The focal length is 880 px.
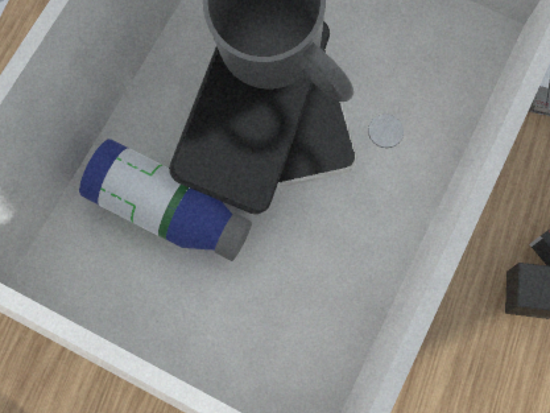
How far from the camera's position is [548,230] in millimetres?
604

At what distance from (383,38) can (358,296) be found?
198 millimetres

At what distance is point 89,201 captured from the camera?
2.040 ft

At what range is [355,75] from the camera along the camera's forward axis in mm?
656

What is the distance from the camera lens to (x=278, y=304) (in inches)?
23.86

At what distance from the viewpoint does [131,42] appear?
60.8 centimetres

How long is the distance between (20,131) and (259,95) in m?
0.171

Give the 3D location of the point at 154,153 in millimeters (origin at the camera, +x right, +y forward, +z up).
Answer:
(-87, 634, 38)

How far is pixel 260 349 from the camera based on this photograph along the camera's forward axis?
23.51 inches

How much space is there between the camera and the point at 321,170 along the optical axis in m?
0.626

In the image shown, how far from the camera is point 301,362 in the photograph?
1.954 ft

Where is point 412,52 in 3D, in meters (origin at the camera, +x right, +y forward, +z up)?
(0.103, 0.663, 0.116)

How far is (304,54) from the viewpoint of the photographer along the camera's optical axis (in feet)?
1.676

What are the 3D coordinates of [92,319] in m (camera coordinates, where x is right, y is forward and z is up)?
(-0.124, 0.598, -0.077)
